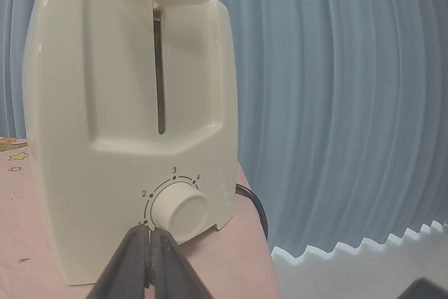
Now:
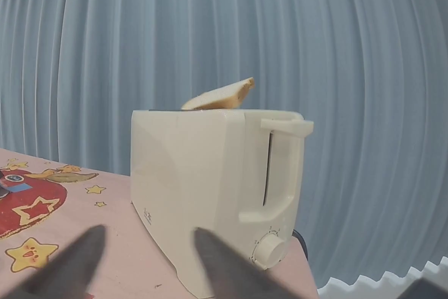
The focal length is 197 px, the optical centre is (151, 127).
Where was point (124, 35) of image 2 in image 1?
hidden
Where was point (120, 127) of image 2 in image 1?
hidden
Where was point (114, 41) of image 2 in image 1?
hidden
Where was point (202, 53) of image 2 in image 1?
hidden
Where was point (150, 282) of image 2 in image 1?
[17, 254]
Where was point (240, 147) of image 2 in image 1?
[71, 7]
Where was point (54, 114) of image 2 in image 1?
[9, 94]
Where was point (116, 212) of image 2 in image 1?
[26, 176]
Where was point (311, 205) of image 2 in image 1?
[282, 172]
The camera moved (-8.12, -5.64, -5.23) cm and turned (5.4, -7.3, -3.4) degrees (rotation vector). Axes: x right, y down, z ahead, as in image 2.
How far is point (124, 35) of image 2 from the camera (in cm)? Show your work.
Match in image 1: hidden, so can't triangulate
Depth ≈ 94.3 cm
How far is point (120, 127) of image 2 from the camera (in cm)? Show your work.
Match in image 1: hidden, so can't triangulate
Depth ≈ 100.1 cm
